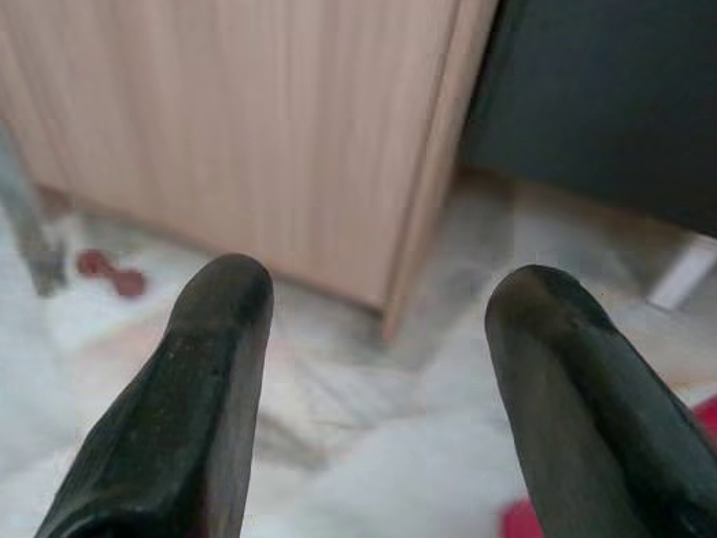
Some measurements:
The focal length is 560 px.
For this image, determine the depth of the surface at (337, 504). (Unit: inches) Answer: roughly 24.5 in
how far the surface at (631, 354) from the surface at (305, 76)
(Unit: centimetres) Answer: roughly 47.0 cm
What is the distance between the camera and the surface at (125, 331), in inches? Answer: roughly 29.1 in
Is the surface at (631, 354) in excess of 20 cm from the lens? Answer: no
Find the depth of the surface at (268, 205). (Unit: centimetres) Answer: roughly 63.6 cm
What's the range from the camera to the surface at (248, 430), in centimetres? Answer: roughly 9.2 cm
